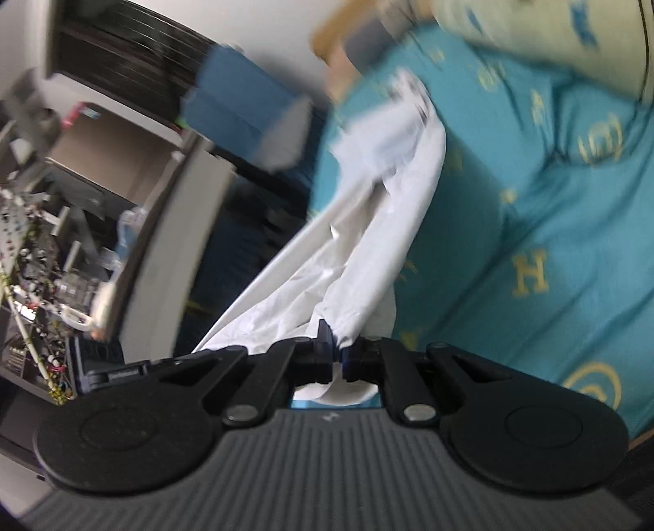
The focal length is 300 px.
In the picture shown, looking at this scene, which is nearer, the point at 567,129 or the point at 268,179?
the point at 567,129

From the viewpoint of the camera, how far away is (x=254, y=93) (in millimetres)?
1266

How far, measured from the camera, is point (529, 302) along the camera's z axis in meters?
0.271

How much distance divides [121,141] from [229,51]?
1.210 m

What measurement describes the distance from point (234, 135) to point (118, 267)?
3.651ft

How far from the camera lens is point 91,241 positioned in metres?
1.947

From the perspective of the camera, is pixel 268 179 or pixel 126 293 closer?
pixel 126 293

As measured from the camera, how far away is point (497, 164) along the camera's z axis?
37.1 cm

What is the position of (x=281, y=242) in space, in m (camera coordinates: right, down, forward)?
(-0.311, -0.063, 1.836)

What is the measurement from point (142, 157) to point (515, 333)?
2281 millimetres

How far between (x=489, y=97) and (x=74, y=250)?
8.224 ft

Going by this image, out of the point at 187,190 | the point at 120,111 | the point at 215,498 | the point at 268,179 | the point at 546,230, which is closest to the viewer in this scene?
the point at 215,498

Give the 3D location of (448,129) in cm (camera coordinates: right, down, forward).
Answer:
(20.4, -21.8, 48.0)

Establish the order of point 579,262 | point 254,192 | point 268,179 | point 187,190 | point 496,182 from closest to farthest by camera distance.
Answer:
point 579,262, point 496,182, point 187,190, point 268,179, point 254,192

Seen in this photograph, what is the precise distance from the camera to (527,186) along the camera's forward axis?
31.1 cm

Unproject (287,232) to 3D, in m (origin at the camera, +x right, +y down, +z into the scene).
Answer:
(-0.274, -0.125, 1.838)

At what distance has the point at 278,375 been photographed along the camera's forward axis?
0.072 metres

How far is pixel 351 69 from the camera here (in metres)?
0.846

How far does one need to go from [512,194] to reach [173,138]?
2.269 meters

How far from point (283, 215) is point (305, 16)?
4.047ft

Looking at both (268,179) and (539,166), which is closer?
(539,166)

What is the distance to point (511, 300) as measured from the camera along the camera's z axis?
0.947 ft

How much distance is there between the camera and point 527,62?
344 mm
